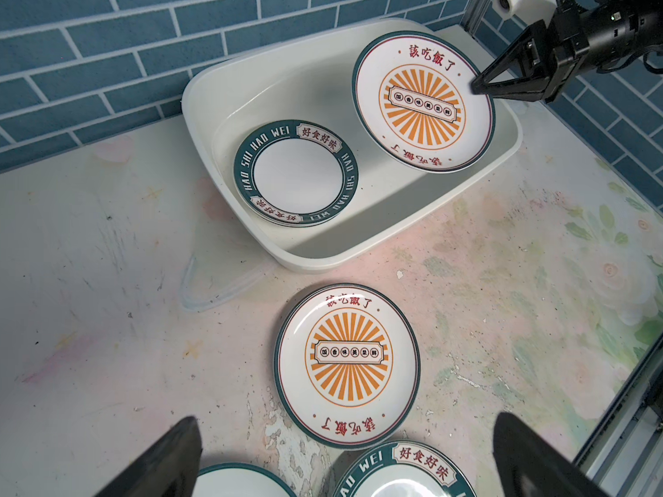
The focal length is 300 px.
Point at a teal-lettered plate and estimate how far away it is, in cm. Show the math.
Location: (296, 165)
Opposite edges: (233, 173), (357, 173)
Size in the image = 357 − 233 = 124 px
Physical size ≈ 17.7 cm
Depth = focal length × physical size / size in the image = 300 × 17.7 / 124 = 42.8 cm
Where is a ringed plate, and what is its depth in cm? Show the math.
Location: (346, 353)
Opposite edges: (274, 366), (419, 366)
Size in the image = 419 − 274 = 145 px
Physical size ≈ 17.7 cm
Depth = focal length × physical size / size in the image = 300 × 17.7 / 145 = 36.6 cm
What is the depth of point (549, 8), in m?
0.329
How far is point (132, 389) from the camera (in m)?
0.329
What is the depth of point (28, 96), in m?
0.377
